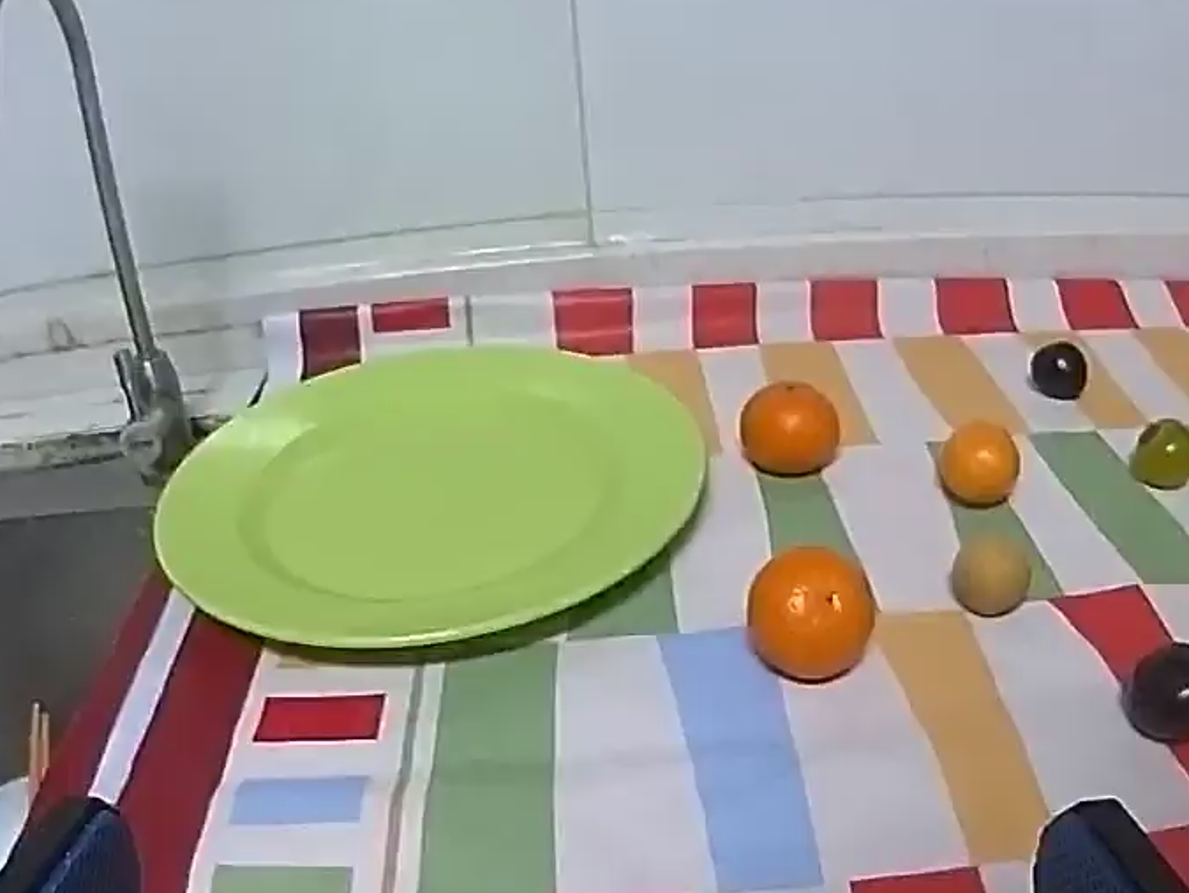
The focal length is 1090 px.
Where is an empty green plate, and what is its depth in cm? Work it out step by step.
Location: (433, 496)
Edge pixels: (151, 532), (710, 463)
Span in the image = √((710 − 151)² + (532 − 463)²) = 563 px
Real span ≈ 22.0 cm
Depth = focal length × real span ÷ span in the image = 1090 × 22.0 ÷ 563 = 42.6 cm
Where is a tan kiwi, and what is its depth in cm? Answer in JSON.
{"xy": [990, 572], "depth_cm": 34.7}
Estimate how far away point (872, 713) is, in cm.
31.9
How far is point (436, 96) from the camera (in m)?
0.52
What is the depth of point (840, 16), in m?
0.51
